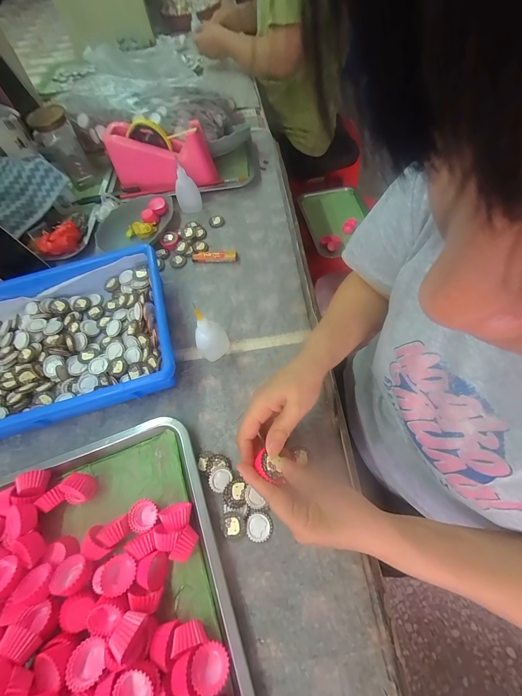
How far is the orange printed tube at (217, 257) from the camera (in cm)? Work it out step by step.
Endpoints: (192, 257), (238, 256)
Physical size ≈ 8.2 cm
Apparent size = √((238 − 192)² + (257 − 256)²) = 46 px
Focal length ≈ 290 px
Depth = focal length × physical size / apparent size = 290 × 8.2 / 46 = 51.7 cm
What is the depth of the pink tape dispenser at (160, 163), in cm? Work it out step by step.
Endpoints: (109, 158), (212, 158)
Physical size ≈ 20.8 cm
Apparent size = 212 − 109 = 103 px
Depth = focal length × physical size / apparent size = 290 × 20.8 / 103 = 58.6 cm
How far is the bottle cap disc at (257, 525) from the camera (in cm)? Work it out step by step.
Endpoints: (259, 512), (259, 543)
Physical size ≈ 3.4 cm
Apparent size = 543 − 512 = 31 px
Depth = focal length × physical size / apparent size = 290 × 3.4 / 31 = 31.8 cm
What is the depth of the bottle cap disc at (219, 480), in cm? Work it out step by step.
Endpoints: (221, 467), (221, 493)
Physical size ≈ 3.0 cm
Apparent size = 493 − 467 = 26 px
Depth = focal length × physical size / apparent size = 290 × 3.0 / 26 = 33.5 cm
